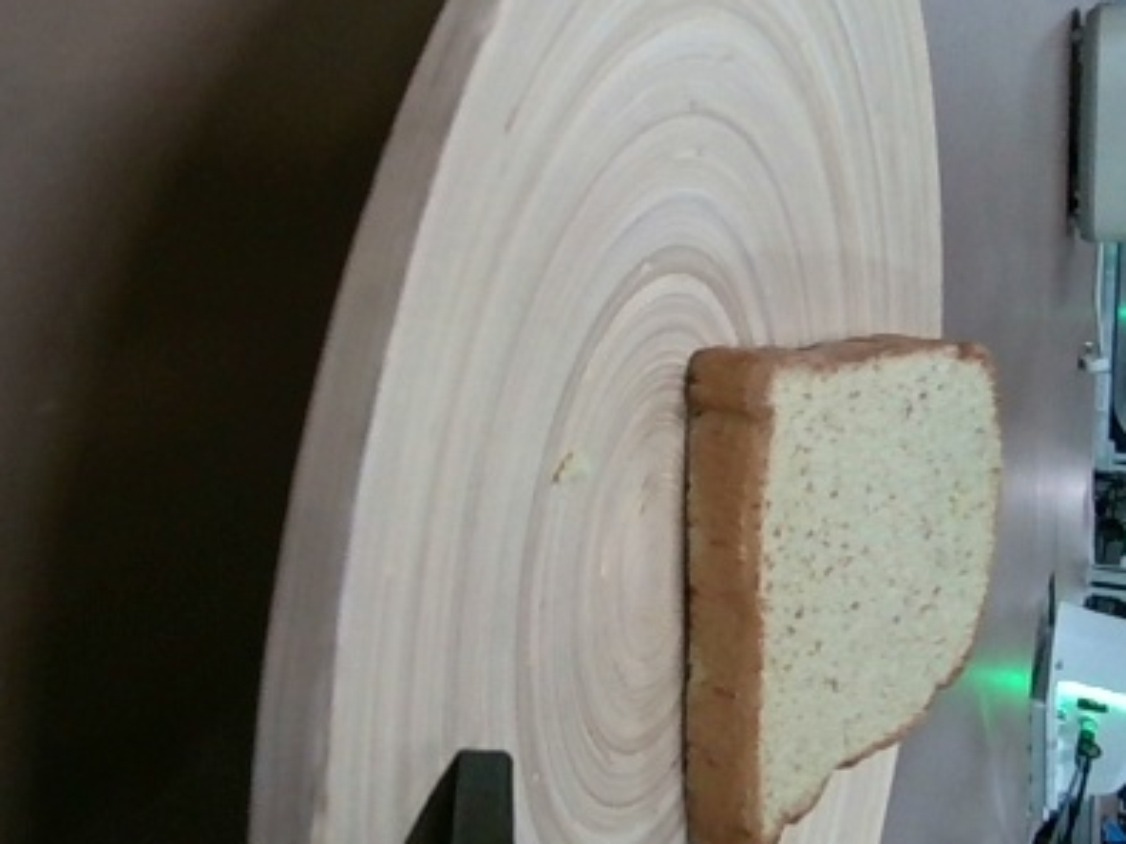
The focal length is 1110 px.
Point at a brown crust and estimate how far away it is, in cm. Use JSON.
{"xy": [731, 377], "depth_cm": 20.7}
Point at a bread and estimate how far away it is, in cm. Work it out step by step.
Location: (845, 457)
Endpoints: (840, 766), (844, 344)
Span in pixels = √((844 - 840)² + (766 - 344)²) = 422 px
Actual span ≈ 9.3 cm
Distance = focal length · actual span / span in pixels = 1110 · 9.3 / 422 = 24.5 cm
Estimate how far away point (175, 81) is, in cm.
13.7
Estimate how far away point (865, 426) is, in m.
0.233
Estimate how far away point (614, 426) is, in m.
0.191
